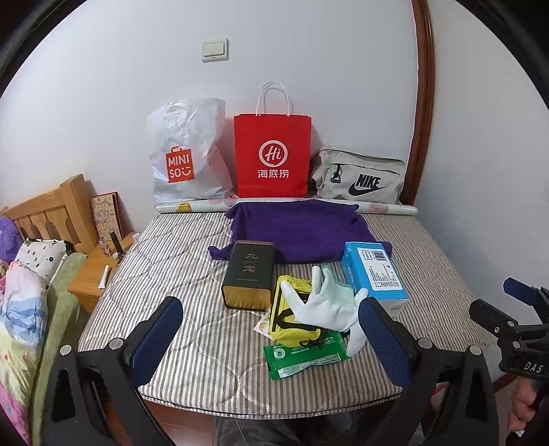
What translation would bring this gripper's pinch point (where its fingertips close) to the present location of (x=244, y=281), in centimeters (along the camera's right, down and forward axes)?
(-4.1, 3.3, 19.2)

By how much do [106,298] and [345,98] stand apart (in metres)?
0.911

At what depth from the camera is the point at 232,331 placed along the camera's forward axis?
1.035ft

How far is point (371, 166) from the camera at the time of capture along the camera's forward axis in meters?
0.618

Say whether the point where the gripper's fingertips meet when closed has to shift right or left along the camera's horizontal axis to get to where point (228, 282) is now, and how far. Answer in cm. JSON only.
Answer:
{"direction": "left", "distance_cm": 6.7}

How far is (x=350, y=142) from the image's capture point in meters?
0.694

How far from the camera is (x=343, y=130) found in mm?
666

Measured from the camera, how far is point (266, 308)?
0.346m

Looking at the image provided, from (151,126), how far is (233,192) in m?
0.359

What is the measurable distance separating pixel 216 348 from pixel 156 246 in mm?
321

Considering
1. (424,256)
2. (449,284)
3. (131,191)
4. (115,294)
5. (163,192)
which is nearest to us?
(115,294)

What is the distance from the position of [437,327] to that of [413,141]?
0.746 meters

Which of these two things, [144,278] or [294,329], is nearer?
[294,329]

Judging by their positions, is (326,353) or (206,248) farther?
(206,248)

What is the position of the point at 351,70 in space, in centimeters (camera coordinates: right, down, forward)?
(28.2, -58.8, 52.6)

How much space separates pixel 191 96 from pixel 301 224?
0.565 m

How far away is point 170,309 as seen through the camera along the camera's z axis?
0.092m

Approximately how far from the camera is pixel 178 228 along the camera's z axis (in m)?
0.548

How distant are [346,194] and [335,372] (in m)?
0.532

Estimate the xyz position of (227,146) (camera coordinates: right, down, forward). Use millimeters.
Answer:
(-141, -295, 625)

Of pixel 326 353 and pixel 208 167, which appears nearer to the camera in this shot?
pixel 326 353

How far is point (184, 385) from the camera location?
0.232 m

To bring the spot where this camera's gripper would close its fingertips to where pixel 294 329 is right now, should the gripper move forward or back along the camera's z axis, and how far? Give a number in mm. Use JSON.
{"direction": "forward", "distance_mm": 140}

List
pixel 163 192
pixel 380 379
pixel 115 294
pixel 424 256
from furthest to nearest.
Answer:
1. pixel 163 192
2. pixel 424 256
3. pixel 115 294
4. pixel 380 379

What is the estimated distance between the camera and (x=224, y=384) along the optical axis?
0.243 m

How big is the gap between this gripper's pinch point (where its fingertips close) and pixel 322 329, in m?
0.195

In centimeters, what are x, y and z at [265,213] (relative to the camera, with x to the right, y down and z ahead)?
(-1.7, -6.8, 58.7)
